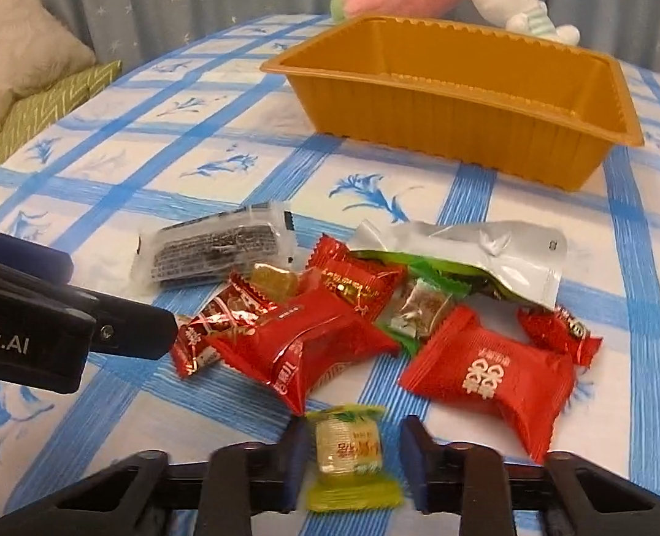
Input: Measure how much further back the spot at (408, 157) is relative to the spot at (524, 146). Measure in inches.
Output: ~1.8 in
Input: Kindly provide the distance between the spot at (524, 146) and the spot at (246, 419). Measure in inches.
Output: ~9.5 in
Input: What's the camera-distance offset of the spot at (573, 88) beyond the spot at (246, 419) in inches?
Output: ~8.1 in
